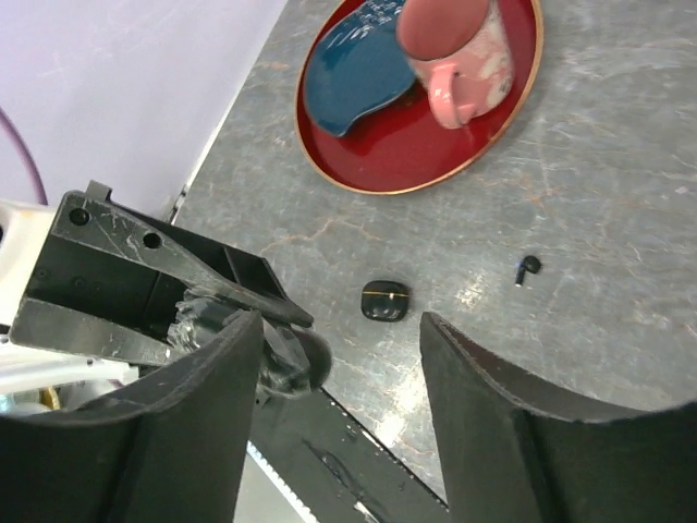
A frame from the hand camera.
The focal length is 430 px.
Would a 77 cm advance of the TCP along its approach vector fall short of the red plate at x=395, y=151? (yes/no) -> no
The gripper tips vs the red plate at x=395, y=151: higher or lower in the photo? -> lower
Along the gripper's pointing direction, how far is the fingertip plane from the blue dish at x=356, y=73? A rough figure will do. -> 43 cm
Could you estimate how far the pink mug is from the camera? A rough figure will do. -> 35 cm
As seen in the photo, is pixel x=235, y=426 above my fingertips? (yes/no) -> no
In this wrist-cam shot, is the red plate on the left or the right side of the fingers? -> right
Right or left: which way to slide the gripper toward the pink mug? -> right
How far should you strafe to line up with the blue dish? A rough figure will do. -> right by 2 cm
